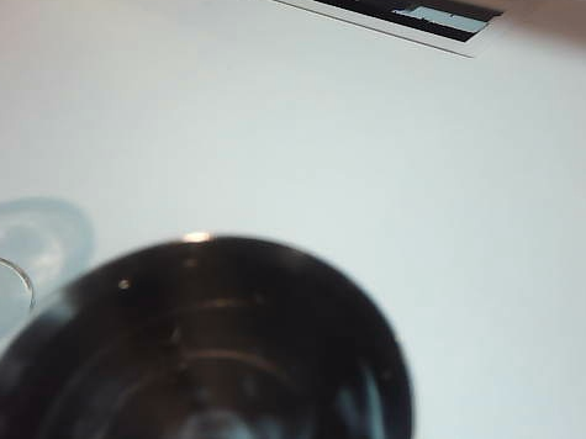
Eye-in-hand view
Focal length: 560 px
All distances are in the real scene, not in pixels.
The estimated distance from the spot at pixel (x=222, y=400) to the spot at pixel (x=317, y=174) is 16.7 cm.
Looking through the camera, the spot at pixel (x=88, y=127) is about 32.2 cm away.
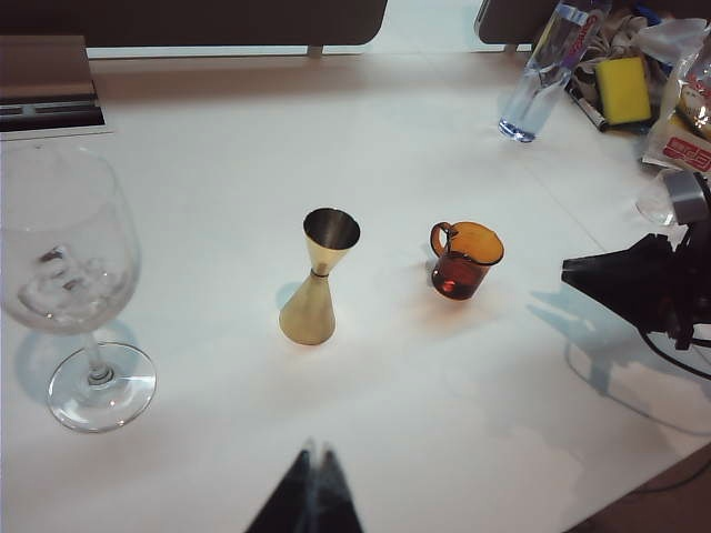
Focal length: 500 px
The estimated distance from the spot at pixel (x=361, y=120) to the spot at pixel (x=537, y=257) is 30.1 cm.
Looking through the camera, the spot at pixel (x=476, y=271) is about 48.9 cm away.
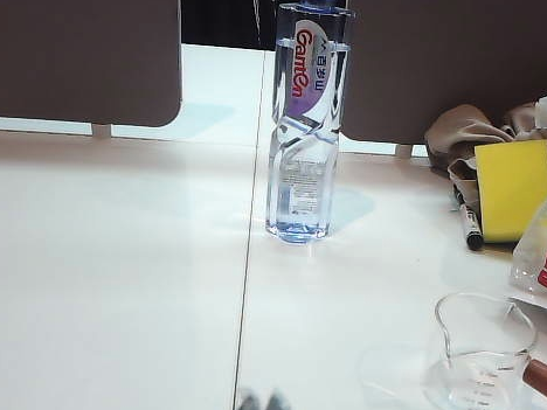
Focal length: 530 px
The estimated distance from the spot at pixel (x=184, y=57) to the spot at pixel (x=304, y=264) is 87.3 cm.
Looking through the camera, the spot at pixel (x=126, y=27) is about 63.6 cm away.
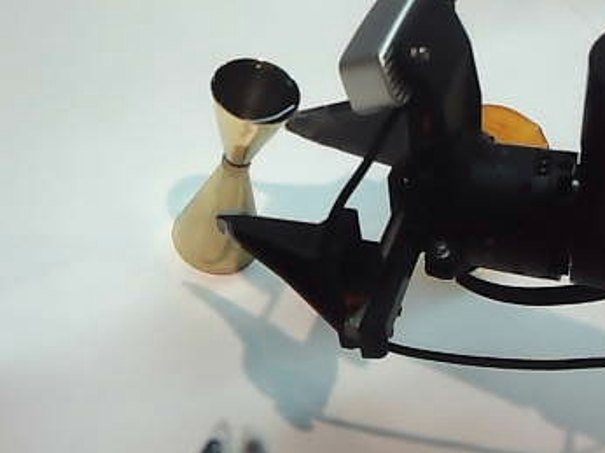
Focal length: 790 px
The estimated distance from the spot at pixel (x=298, y=116) to the spot at pixel (x=560, y=184) is 14.5 cm.
Looking through the camera, the spot at pixel (x=481, y=310) is about 47.9 cm away.
